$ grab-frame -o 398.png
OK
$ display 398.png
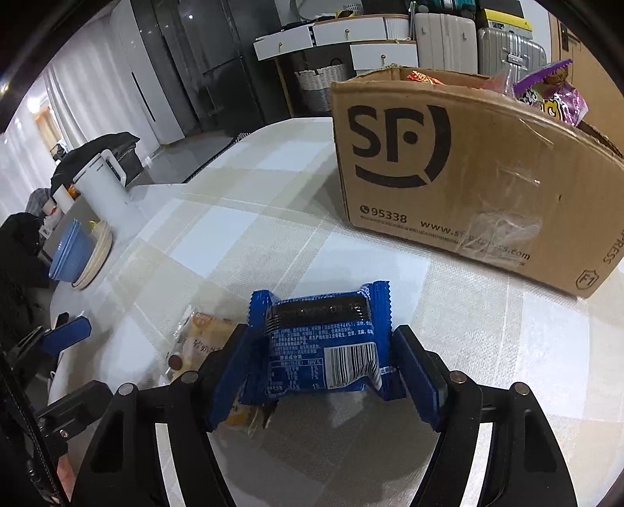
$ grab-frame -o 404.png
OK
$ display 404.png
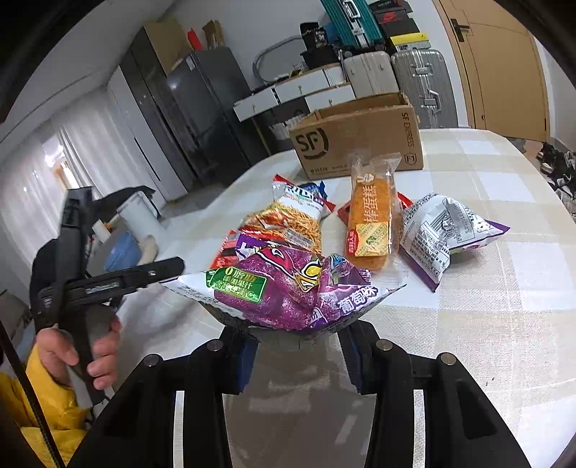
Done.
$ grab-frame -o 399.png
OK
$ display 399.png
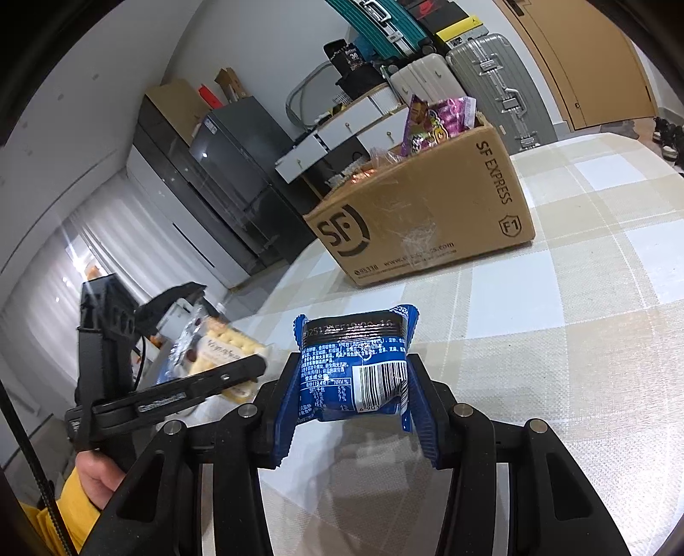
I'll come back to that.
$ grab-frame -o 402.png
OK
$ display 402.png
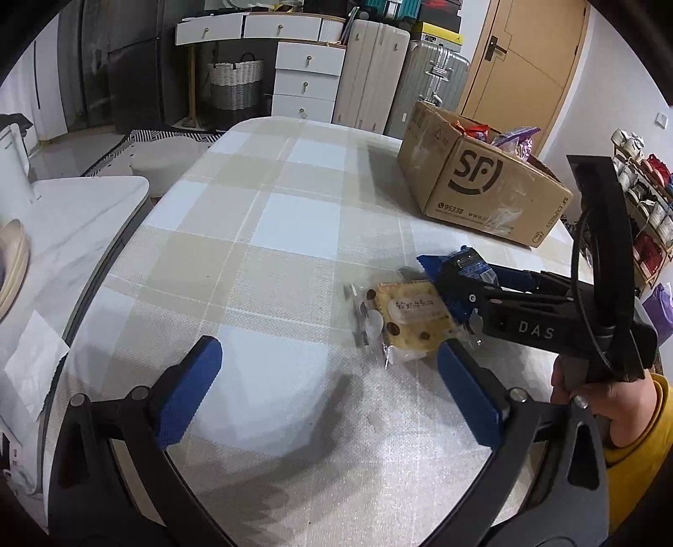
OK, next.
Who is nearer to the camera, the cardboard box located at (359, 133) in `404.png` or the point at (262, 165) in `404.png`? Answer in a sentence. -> The cardboard box located at (359, 133) in `404.png` sits closer.
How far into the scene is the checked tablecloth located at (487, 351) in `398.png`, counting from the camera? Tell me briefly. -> Roughly 11.3 centimetres.
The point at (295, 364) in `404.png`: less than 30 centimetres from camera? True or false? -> true
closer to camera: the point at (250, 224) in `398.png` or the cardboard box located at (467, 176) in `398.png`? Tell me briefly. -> The cardboard box located at (467, 176) in `398.png`.
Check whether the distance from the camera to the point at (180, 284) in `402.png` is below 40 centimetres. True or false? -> true
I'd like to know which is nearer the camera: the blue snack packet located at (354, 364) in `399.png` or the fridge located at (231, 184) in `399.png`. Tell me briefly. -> The blue snack packet, it seems.
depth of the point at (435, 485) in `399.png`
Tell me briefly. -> Depth: 11.8 centimetres.
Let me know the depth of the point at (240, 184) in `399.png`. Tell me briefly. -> 208.3 centimetres.
